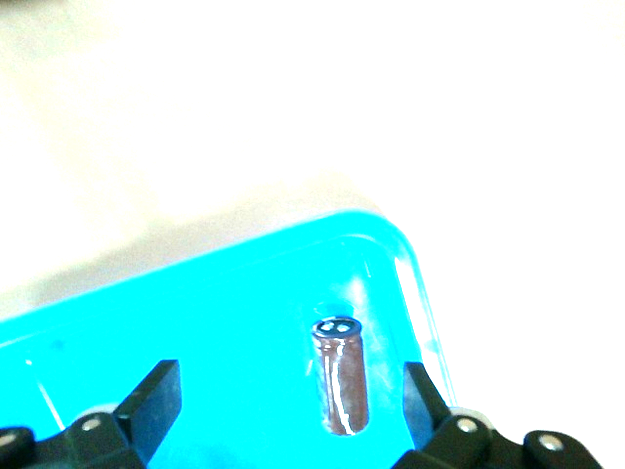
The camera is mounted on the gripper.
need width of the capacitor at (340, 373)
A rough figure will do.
3 centimeters.
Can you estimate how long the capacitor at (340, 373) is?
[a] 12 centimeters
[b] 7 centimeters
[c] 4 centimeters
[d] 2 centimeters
b
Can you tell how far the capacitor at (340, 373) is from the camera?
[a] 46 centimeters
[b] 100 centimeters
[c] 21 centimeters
c
